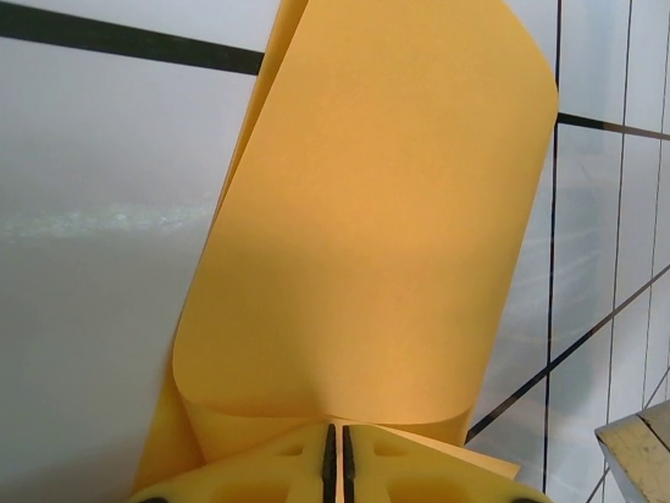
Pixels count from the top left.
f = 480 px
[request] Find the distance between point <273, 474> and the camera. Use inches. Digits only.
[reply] 2.8
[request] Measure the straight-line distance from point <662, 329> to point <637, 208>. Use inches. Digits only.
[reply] 6.2
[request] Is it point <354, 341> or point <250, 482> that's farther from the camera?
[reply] point <354, 341>
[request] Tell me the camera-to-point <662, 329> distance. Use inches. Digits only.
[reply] 15.3
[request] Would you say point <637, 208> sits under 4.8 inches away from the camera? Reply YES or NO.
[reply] NO
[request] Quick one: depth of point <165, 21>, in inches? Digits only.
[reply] 2.8
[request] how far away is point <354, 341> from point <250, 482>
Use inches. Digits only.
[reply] 1.5
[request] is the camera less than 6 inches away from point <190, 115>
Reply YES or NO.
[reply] YES
